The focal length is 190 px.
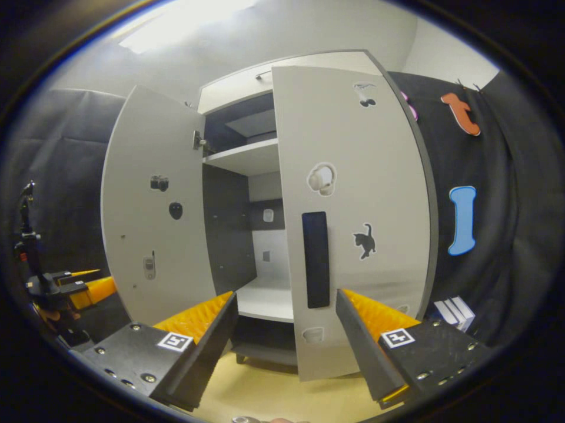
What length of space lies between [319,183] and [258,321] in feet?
2.096

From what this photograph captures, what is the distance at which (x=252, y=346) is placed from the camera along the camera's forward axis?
443 millimetres

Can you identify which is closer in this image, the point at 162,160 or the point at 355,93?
the point at 355,93

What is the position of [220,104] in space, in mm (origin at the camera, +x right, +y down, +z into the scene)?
(-173, -337, 430)

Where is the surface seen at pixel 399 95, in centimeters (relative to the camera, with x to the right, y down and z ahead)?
(22.6, -25.9, 24.8)

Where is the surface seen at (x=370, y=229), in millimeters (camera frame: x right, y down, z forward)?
(123, 28, 244)

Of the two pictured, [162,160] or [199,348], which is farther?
[162,160]

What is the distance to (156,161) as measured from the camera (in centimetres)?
31.6

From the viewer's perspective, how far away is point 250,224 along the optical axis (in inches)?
27.51

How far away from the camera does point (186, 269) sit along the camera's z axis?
364mm

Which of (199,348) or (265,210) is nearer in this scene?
(199,348)

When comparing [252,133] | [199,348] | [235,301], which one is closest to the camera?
[199,348]

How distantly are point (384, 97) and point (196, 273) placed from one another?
1.860 feet

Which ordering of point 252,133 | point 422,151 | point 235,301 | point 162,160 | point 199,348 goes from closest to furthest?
point 199,348 → point 235,301 → point 422,151 → point 162,160 → point 252,133

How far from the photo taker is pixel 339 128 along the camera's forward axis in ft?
0.817

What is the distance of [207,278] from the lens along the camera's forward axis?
1.376 ft

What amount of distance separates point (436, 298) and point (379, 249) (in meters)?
0.553

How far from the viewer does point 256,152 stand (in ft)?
1.514

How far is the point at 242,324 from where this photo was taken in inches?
22.50

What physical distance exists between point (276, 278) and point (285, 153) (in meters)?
0.539

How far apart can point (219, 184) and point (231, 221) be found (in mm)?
136

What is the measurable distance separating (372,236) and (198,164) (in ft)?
1.421

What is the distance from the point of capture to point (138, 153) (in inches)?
10.56
